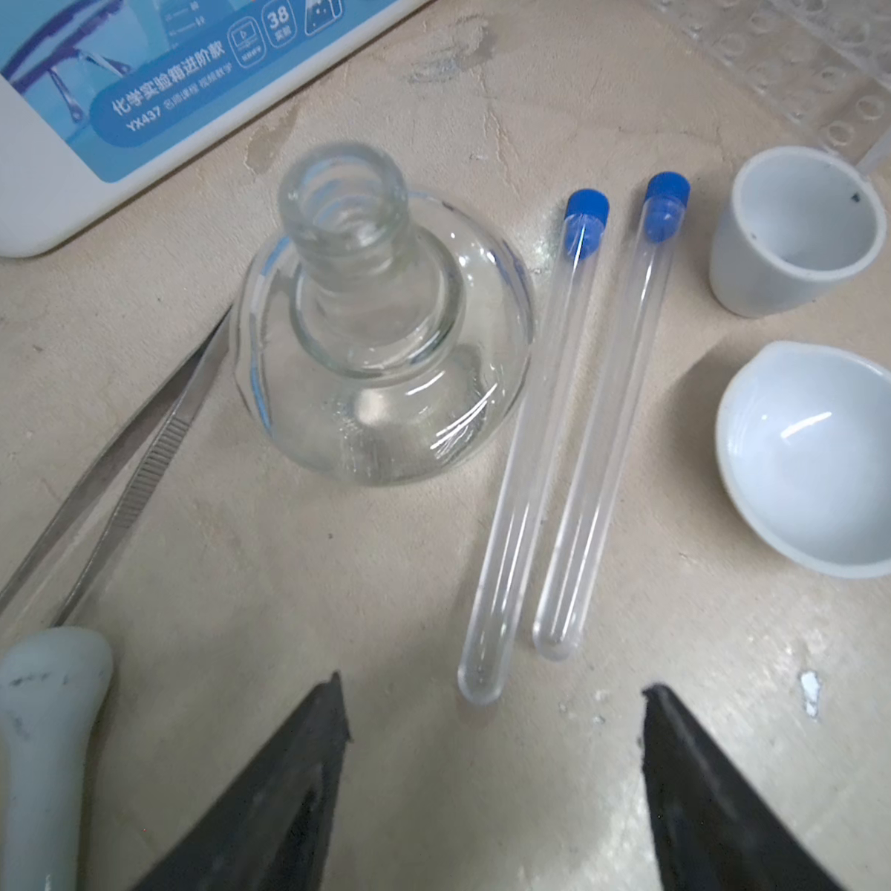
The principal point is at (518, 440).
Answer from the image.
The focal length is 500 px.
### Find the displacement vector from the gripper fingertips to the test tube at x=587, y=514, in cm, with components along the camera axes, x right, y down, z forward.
3.1, -2.6, 6.7

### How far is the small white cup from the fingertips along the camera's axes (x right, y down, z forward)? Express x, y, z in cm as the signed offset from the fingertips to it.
10.5, -11.3, 7.5

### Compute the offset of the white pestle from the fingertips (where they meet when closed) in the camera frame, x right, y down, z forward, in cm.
-11.2, 0.8, 3.4

